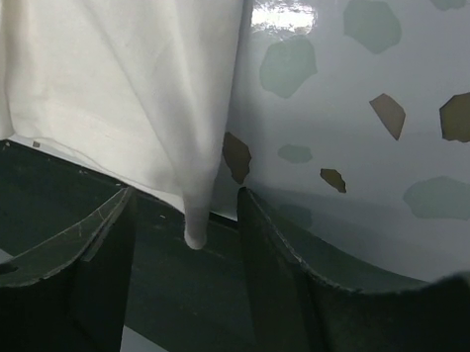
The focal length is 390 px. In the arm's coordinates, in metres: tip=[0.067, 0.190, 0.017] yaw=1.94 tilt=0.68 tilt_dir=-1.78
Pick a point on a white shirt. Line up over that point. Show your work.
White shirt: at (123, 38)
Where the gripper would land: (187, 198)
Gap right in the picture ≈ -0.025 m
Gap up in the picture ≈ 0.057 m
Picture right, in the arm's axes = (cos(yaw), sin(yaw)) = (cos(1.94), sin(1.94)) = (-0.361, 0.933)
Picture up, in the arm's axes = (-sin(yaw), cos(yaw)) = (-0.933, -0.361)
Move = gap right × picture right + gap up × picture up = -0.025 × (-0.361, 0.933) + 0.057 × (-0.933, -0.361) = (-0.044, -0.044) m
Target = tip + move = (0.067, 0.190) + (-0.044, -0.044) = (0.023, 0.146) m
Distance to move = √((-0.044)² + (-0.044)²) = 0.062 m
Already lined up (within 0.02 m)? 0.062 ≥ 0.02, so no
